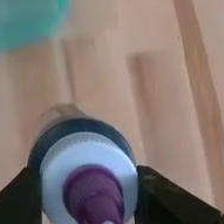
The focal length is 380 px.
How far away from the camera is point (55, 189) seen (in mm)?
99

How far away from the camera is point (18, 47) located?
0.284 m

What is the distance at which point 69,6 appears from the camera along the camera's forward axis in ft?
0.950

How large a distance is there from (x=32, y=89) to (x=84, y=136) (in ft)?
0.624

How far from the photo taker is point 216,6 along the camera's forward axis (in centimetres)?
30.0

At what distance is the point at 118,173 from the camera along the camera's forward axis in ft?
0.330

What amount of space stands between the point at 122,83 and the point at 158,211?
0.697 feet

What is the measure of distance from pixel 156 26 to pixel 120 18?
2.8cm

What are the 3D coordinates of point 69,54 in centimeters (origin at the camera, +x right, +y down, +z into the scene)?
(-3.3, -4.4, 28.8)

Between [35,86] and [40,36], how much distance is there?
0.038 metres

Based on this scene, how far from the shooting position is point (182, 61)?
296mm

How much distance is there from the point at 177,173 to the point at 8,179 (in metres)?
0.126

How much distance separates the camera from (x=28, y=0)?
286 millimetres

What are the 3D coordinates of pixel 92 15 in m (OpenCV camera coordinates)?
(-0.016, -0.073, 0.291)

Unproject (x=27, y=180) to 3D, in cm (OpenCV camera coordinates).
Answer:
(-2.1, 1.7, 9.2)

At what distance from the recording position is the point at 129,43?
293 mm

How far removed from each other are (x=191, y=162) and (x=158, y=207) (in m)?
0.216

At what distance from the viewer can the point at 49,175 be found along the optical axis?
9.9 centimetres
